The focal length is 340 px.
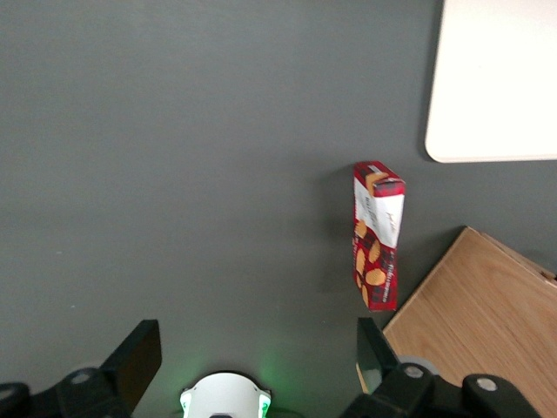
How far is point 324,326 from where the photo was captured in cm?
65.0

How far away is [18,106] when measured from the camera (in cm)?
47.9

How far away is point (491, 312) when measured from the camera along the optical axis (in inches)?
18.02

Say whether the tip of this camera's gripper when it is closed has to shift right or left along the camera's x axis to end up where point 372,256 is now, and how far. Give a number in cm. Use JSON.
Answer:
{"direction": "right", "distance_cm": 15.1}

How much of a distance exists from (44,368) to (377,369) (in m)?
0.792

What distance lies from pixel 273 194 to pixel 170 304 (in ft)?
0.939

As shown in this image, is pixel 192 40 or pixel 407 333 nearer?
pixel 192 40

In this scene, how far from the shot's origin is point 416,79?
1.582ft

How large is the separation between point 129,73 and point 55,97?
0.113 meters

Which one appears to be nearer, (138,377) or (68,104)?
(138,377)

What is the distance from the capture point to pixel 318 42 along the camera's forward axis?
1.508 ft

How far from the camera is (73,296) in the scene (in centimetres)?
60.6

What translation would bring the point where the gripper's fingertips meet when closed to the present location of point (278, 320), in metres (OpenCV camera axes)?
(0.008, 0.150, 0.477)

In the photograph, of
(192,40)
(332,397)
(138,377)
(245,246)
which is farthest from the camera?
(332,397)

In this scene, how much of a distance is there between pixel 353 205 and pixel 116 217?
389 millimetres

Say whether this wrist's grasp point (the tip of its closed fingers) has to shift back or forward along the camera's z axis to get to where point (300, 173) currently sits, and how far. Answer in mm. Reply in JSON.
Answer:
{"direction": "forward", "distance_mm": 368}

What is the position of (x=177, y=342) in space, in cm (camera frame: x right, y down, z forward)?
(-20.2, 25.2, 65.5)

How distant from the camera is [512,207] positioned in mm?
565

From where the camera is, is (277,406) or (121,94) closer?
(121,94)

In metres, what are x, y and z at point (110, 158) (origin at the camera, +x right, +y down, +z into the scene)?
(-0.260, -0.084, 0.512)

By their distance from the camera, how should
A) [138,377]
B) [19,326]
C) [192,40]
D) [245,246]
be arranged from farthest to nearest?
[19,326] → [245,246] → [192,40] → [138,377]

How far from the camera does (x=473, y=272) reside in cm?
51.4

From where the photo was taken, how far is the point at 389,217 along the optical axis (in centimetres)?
44.5

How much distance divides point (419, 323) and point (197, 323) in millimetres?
400

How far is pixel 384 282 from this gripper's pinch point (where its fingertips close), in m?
0.366

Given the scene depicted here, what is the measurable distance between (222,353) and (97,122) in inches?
18.63

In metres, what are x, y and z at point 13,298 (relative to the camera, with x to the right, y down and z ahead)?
(-0.481, 0.152, 0.603)
